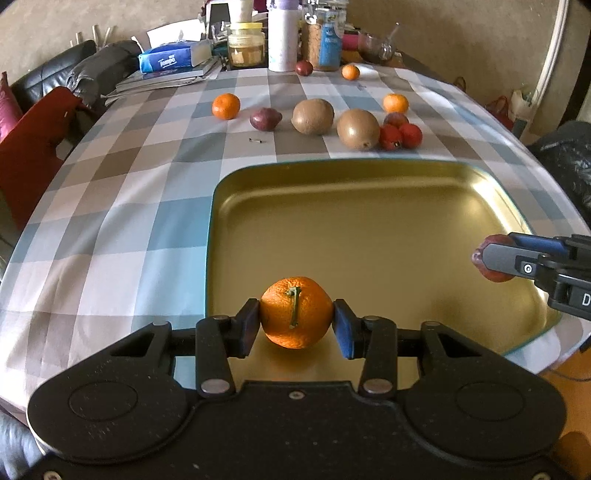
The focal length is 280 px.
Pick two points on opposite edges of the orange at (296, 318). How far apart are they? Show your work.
Real size: about 3.7 cm
Opposite edges: (296, 277), (296, 348)
Apparent size = 348 - 277 = 71 px
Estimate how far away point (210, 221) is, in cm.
19.9
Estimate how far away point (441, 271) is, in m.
0.22
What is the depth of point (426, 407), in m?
0.05
